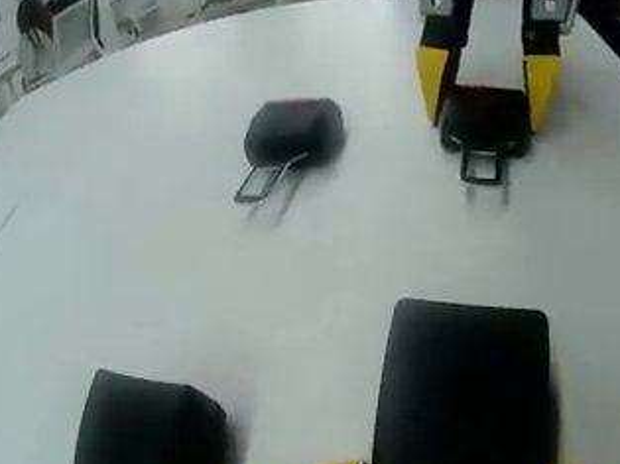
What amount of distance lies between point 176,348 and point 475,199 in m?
0.156

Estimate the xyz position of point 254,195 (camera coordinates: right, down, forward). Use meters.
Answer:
(-0.030, -0.019, 0.223)

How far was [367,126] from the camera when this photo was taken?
0.259 metres

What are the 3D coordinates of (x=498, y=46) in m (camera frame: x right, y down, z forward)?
(0.160, -0.177, 0.329)

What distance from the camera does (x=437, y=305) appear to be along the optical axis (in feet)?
0.374

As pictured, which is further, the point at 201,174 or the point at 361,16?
the point at 361,16

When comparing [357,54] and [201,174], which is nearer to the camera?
[201,174]

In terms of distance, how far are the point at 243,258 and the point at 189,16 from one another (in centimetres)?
375.2

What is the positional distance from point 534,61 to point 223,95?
253 mm

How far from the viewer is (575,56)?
0.301 meters

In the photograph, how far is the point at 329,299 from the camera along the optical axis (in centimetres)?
17.0

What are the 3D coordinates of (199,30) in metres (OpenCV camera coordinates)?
(-0.191, -0.304, 0.580)

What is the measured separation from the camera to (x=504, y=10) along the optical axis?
1.360ft

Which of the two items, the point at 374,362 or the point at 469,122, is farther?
the point at 469,122

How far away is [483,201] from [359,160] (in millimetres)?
76

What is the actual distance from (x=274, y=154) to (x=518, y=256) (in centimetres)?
14.3

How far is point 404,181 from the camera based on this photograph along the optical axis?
21.2cm

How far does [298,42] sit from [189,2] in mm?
3498

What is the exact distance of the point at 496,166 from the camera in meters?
0.199

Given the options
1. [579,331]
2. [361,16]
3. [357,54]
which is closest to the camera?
[579,331]

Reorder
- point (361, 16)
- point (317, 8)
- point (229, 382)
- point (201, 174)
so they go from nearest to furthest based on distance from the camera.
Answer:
point (229, 382) → point (201, 174) → point (361, 16) → point (317, 8)

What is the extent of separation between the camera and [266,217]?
216 millimetres

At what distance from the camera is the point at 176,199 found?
251 mm
